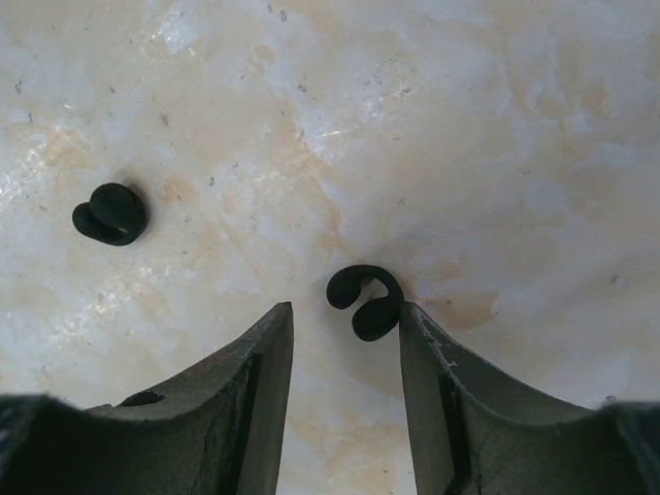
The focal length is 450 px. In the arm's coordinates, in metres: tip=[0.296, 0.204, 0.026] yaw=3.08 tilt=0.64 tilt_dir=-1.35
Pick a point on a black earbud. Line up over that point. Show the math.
Black earbud: at (374, 319)
Where the gripper would land: (352, 300)
Gap right in the image: about 0.008 m
Gap up in the image: about -0.004 m
Image right, in the arm's axes = (cos(yaw), sin(yaw)) = (cos(3.08), sin(3.08)) = (-0.998, 0.062)
Image up, in the arm's axes = (-sin(yaw), cos(yaw)) = (-0.062, -0.998)
Move = gap right * image right + gap up * image up = 0.008 * (-0.998, 0.062) + (-0.004) * (-0.062, -0.998) = (-0.008, 0.004) m
Target = tip + move = (0.296, 0.204) + (-0.008, 0.004) = (0.288, 0.208) m
Distance to move = sqrt((-0.008)^2 + 0.004^2) = 0.009 m
Lined up before moving (within 0.02 m)? 0.009 < 0.02, so yes
